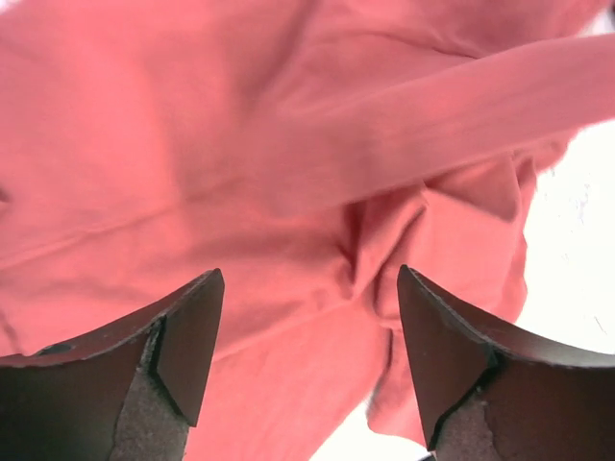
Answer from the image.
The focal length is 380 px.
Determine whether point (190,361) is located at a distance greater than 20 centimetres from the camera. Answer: no
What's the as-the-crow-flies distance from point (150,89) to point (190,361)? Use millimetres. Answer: That's roughly 177 millimetres.
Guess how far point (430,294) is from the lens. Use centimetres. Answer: Somewhere near 11.2 centimetres.
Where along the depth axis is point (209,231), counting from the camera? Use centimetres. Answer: I'd estimate 24.2 centimetres.
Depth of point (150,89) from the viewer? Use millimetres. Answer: That's 223 millimetres.
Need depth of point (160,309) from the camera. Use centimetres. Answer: Estimated at 9.9 centimetres.
